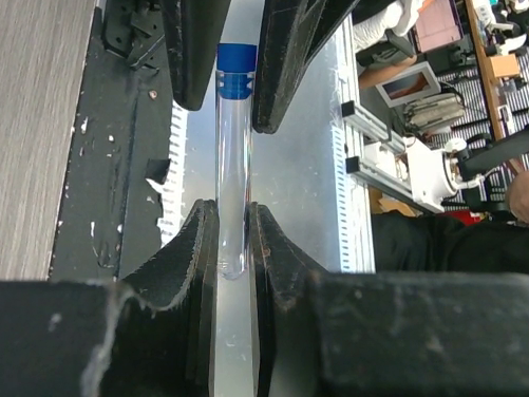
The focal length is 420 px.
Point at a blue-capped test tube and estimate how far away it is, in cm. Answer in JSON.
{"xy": [237, 58], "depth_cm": 12.7}
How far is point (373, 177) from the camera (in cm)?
79.3
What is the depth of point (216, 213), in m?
0.129
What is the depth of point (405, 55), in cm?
198.4
